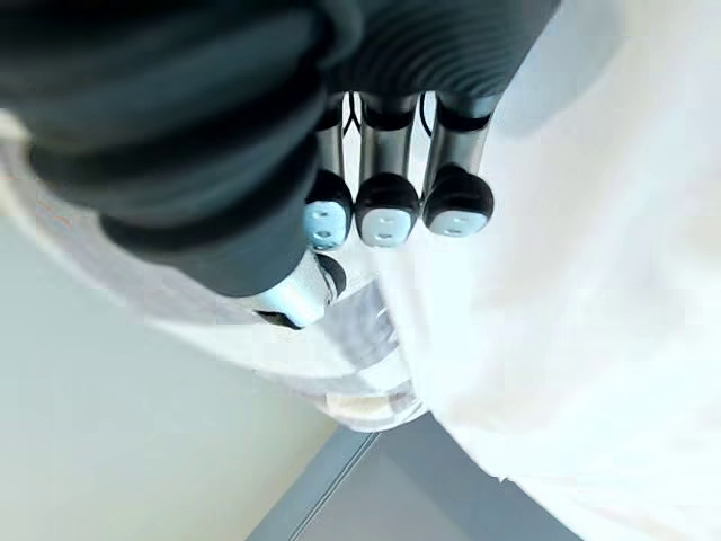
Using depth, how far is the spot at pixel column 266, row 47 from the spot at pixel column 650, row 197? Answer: I get 12.3 cm.
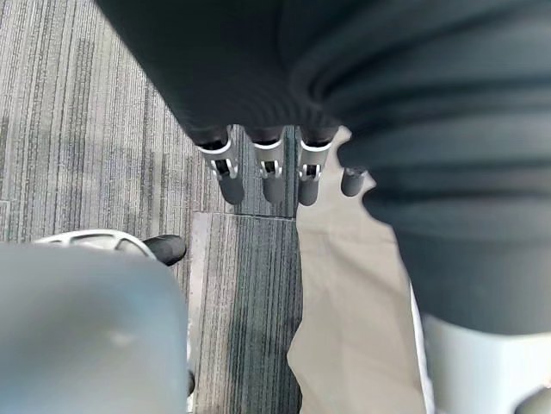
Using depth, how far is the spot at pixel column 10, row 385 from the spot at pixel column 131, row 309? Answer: I get 5.5 cm.
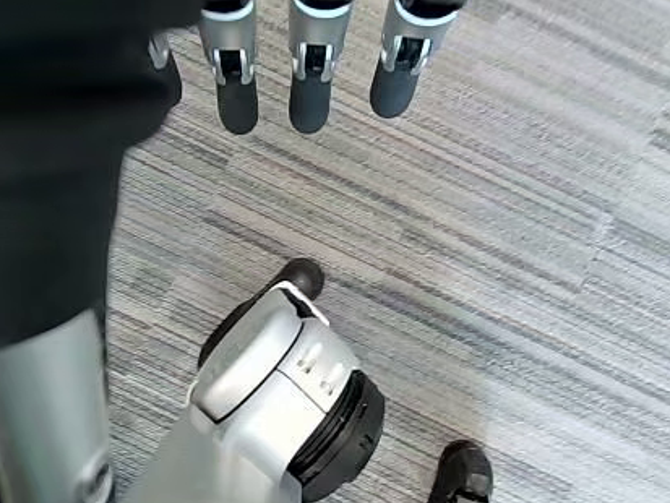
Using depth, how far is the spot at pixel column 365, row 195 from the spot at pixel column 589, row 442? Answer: I get 40.4 cm.
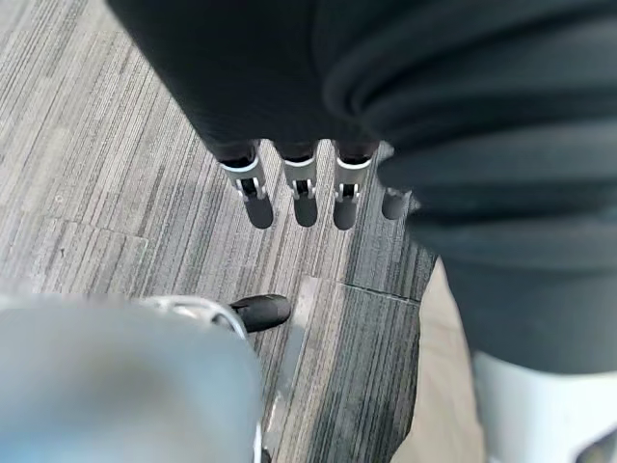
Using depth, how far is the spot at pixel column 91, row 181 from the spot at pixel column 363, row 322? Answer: I get 61.3 cm.
